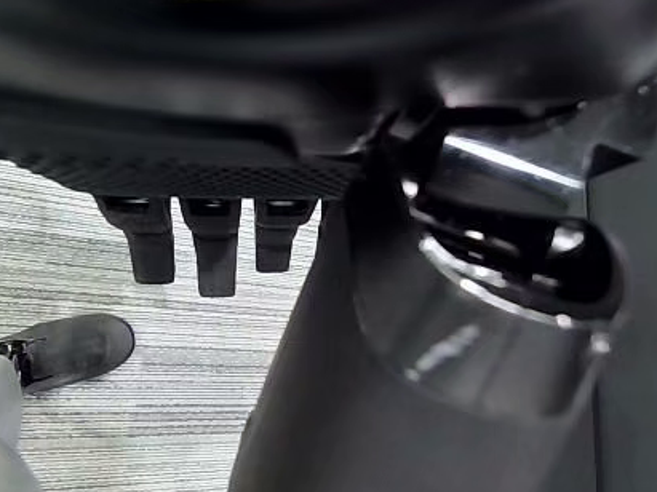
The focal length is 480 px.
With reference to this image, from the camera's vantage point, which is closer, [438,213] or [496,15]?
[496,15]

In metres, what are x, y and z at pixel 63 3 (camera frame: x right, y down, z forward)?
(-0.027, -0.025, 0.048)

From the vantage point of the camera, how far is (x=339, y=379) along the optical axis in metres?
0.085

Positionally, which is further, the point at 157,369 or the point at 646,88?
the point at 157,369

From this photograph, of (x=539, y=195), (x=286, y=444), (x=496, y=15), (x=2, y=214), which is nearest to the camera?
(x=496, y=15)

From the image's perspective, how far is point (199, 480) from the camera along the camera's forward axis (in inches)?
24.79

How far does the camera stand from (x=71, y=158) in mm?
72

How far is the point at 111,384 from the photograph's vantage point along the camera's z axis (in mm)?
583

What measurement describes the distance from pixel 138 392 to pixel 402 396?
0.600 metres

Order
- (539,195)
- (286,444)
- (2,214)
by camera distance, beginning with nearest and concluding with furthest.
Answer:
(539,195) → (286,444) → (2,214)

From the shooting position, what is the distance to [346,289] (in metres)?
0.083

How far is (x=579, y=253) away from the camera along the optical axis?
3.10 inches

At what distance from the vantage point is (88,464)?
0.566 meters

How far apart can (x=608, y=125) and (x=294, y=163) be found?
45 mm

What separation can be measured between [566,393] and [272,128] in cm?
5.9

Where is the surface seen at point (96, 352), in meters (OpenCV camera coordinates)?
(-0.257, 0.118, 0.516)

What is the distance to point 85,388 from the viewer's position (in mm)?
568

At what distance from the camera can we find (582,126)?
0.071m

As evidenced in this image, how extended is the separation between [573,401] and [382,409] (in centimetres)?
2.9

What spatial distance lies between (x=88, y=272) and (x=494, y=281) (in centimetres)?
59.6

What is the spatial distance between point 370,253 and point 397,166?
0.014 meters

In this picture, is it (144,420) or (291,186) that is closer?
(291,186)

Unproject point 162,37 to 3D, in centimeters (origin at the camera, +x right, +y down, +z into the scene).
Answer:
(-1.8, -2.3, 5.3)
